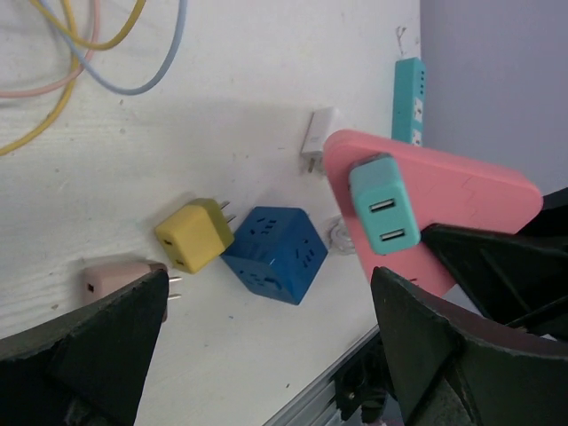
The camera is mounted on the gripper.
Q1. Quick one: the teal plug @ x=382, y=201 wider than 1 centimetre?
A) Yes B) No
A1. A)

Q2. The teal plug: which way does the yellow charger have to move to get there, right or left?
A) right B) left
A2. A)

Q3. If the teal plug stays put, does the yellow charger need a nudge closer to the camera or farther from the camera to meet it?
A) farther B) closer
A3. B)

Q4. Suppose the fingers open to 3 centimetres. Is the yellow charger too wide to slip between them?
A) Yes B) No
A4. A)

